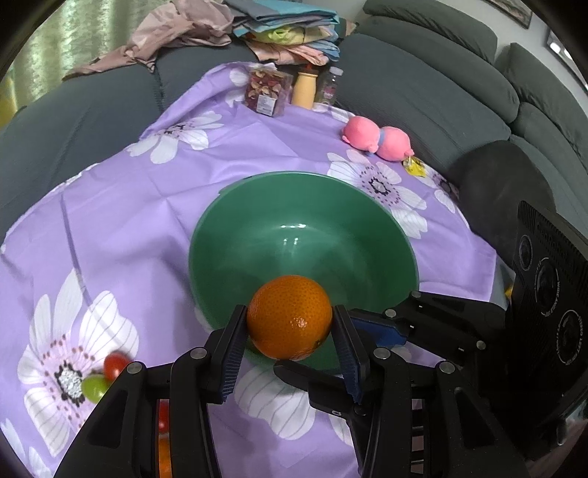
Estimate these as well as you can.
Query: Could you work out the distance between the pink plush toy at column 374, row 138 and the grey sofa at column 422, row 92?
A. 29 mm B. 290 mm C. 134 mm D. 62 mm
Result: B.
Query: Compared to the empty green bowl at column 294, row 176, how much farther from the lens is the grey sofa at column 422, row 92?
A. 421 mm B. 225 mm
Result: B.
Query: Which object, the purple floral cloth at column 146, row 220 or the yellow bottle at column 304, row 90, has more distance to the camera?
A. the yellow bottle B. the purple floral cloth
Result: A.
